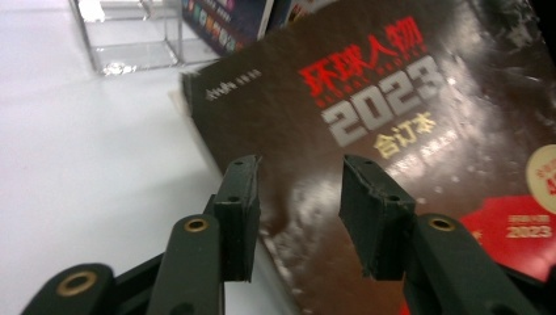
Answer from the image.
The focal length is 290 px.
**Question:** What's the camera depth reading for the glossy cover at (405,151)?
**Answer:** about 16.6 centimetres

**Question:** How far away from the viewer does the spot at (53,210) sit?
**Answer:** about 18.0 centimetres

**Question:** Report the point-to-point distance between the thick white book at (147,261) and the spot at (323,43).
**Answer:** I'd need a view that shows the thick white book, and this one doesn't.

